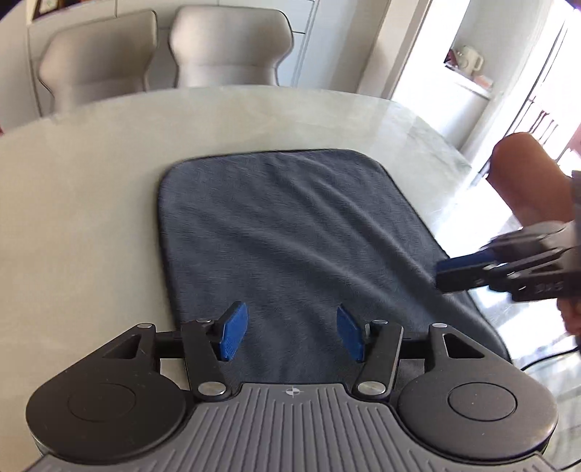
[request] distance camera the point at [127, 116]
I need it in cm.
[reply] Roughly 32.2cm
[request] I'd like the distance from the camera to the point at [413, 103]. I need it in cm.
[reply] Roughly 113.6cm
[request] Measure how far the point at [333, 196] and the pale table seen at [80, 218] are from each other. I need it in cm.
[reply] Roughly 26.8cm
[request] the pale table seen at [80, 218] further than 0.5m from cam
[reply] No
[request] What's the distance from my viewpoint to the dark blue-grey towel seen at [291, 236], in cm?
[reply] Roughly 24.8cm
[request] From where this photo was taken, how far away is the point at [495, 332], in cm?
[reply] Roughly 23.2cm
